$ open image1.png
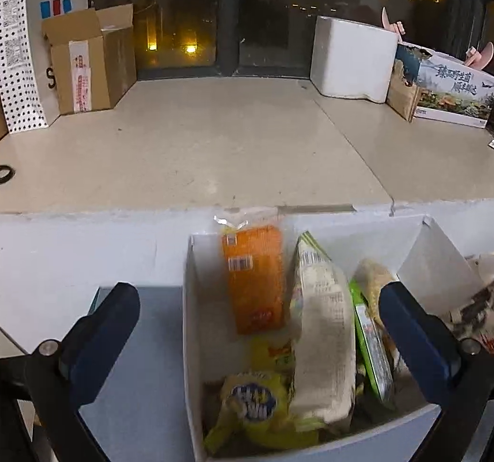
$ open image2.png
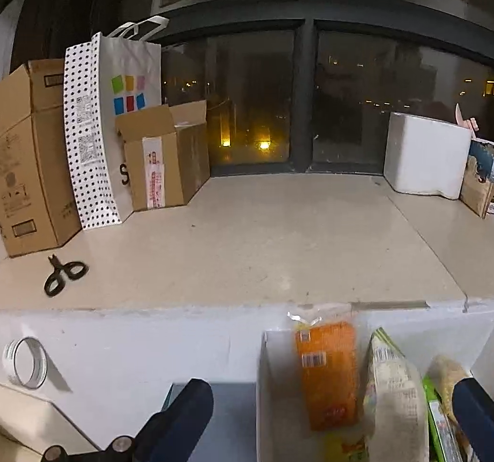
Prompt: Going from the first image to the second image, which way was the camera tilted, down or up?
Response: up

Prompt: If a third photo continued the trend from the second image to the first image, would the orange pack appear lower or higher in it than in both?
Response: higher

